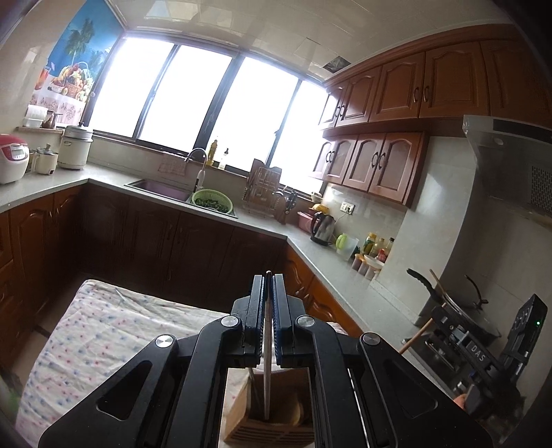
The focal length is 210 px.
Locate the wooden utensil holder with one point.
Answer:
(276,427)

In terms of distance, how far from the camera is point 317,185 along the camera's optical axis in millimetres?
2181

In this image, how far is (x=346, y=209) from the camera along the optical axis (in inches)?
69.65

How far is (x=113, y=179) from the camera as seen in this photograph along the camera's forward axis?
1.19 meters

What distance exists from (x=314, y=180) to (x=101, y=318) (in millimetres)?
2135

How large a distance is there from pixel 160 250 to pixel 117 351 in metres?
1.07

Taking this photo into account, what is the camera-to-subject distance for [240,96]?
1.77 meters

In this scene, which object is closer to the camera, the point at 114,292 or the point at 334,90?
the point at 114,292

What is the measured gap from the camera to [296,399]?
0.21m

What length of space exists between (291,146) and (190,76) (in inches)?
49.34

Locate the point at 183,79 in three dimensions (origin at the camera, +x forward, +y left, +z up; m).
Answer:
(1.584, 0.788, 1.411)

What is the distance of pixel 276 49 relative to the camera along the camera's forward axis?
1442mm

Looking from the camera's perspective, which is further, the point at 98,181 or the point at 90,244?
the point at 90,244

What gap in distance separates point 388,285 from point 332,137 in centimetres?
136.1

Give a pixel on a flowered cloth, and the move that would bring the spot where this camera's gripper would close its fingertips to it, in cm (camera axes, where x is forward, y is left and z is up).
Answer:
[104,337], offset (15.6, 32.0, -18.7)

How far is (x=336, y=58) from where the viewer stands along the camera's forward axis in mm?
1270

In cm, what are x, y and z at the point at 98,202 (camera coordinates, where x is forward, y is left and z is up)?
(106.1, 108.1, 15.2)

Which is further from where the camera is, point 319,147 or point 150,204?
point 319,147

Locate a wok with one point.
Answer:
(461, 309)

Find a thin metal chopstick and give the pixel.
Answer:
(267, 362)

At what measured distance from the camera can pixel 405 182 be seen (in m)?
0.90
